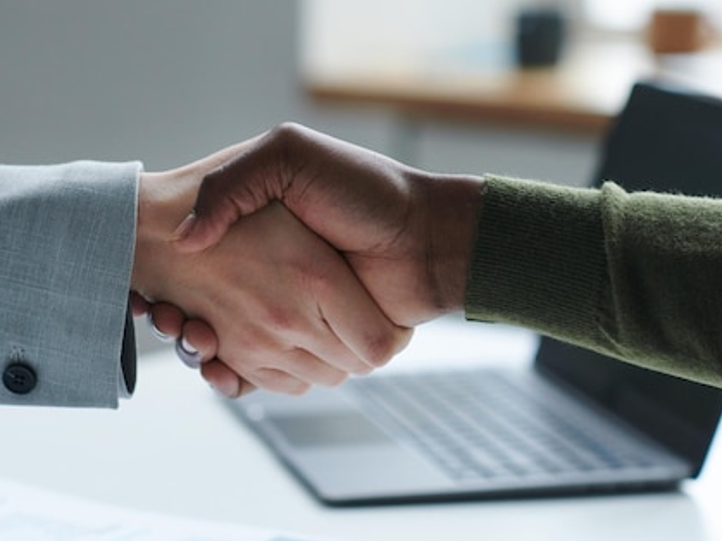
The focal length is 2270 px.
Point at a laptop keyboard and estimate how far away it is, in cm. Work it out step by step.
Position in the image: (493, 424)
Edge pixels: (345, 386), (645, 459)
Size in the image = √((645 - 345)² + (459 - 386)²) = 309 px
Physical size ≈ 19.5 cm
Depth = focal length × physical size / size in the image = 2270 × 19.5 / 309 = 143.3 cm
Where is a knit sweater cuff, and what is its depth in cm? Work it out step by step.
Position in the image: (536, 257)
Edge pixels: (535, 183), (541, 331)
Size in the image = √((541 - 535)² + (331 - 183)²) = 148 px
Physical size ≈ 8.2 cm
Depth = focal length × physical size / size in the image = 2270 × 8.2 / 148 = 125.8 cm
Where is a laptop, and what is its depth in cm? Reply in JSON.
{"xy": [562, 383], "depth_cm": 152.4}
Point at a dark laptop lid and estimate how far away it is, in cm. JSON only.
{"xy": [684, 166], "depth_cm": 143.2}
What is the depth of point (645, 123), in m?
1.485
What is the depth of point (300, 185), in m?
1.344
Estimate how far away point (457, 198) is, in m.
1.298
